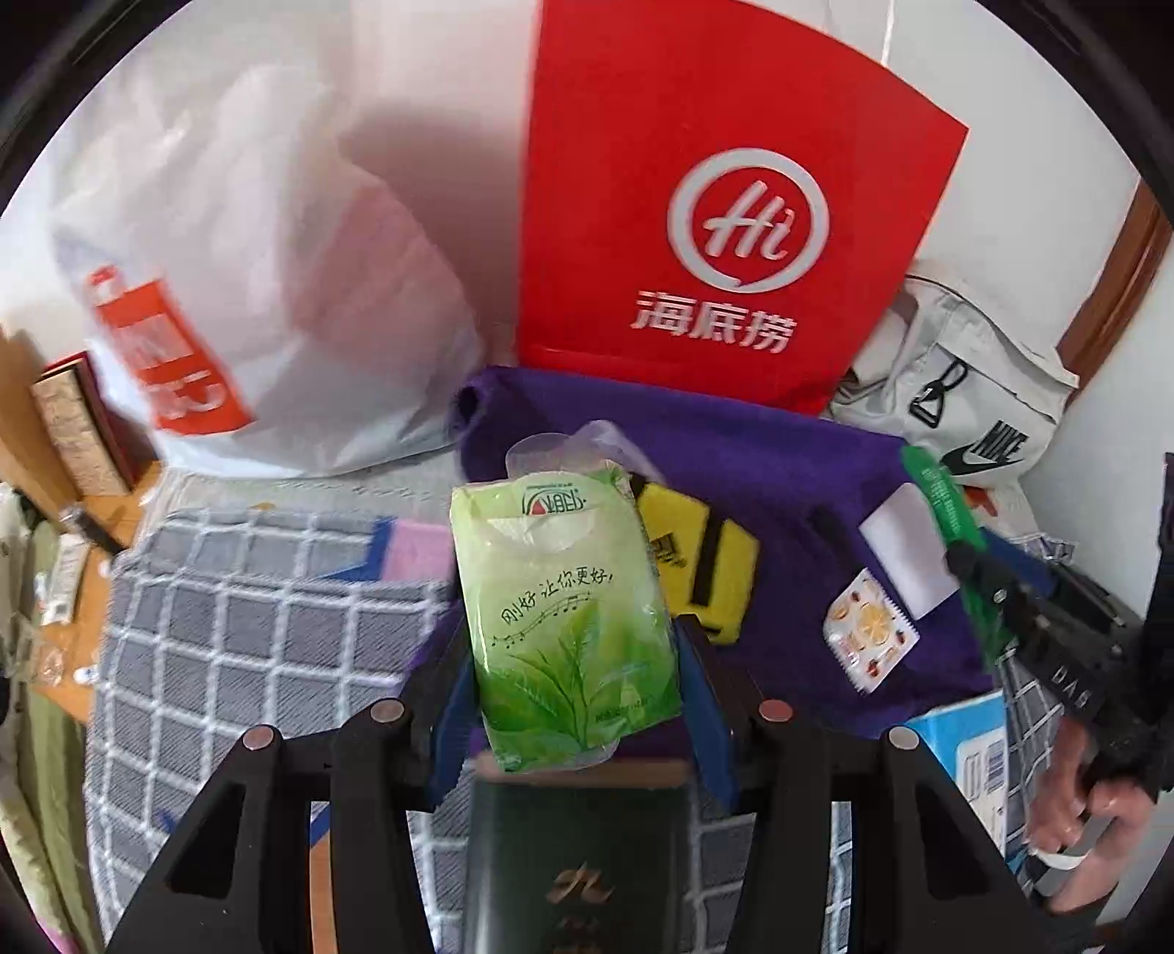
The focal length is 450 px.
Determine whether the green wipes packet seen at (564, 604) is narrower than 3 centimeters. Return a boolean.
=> false
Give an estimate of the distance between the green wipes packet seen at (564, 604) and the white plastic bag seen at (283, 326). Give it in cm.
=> 13.9 centimeters
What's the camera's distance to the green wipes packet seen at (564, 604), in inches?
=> 4.1 inches
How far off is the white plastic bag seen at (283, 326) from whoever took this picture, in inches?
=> 5.1 inches
